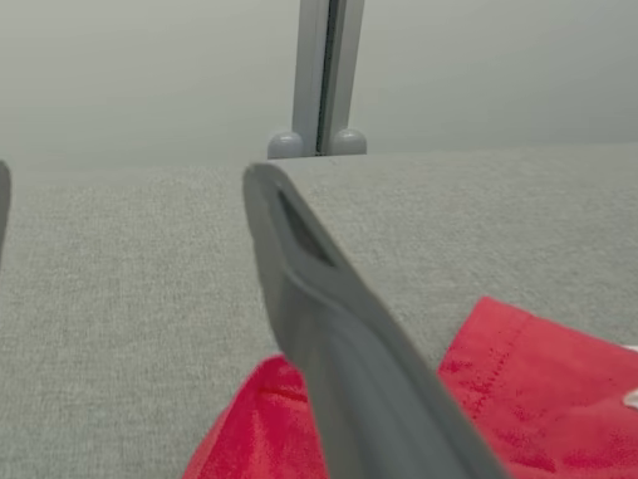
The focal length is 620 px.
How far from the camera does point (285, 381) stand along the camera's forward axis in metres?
0.215

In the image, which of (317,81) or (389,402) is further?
(317,81)

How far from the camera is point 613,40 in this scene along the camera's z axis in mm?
730

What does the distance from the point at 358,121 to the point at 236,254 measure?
43.4 cm

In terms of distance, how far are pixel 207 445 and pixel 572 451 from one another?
0.097 meters

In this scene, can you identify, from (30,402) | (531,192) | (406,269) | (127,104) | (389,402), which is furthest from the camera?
(127,104)

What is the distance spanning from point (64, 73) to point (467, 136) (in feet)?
1.518

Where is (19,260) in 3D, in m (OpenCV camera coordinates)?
(-0.151, 0.014, 0.294)

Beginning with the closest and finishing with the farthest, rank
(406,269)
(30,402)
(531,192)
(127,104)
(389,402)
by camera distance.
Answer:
(389,402), (30,402), (406,269), (531,192), (127,104)

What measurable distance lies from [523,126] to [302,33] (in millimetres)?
288

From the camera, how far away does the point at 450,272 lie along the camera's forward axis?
0.320 m

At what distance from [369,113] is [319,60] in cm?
8.9

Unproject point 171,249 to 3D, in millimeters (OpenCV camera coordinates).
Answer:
(-75, 7, 316)

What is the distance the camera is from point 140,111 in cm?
63.9

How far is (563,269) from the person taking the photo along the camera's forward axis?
0.328 m

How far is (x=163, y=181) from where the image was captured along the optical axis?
0.378m

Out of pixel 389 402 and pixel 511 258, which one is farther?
pixel 511 258

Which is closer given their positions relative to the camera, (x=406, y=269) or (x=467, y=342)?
(x=467, y=342)

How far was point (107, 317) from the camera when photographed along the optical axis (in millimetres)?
269

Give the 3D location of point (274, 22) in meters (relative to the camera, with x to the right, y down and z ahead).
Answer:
(-0.041, -0.222, 0.621)

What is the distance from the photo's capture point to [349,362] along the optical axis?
0.078m

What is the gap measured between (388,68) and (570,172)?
0.309 metres

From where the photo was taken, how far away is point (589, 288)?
12.53 inches
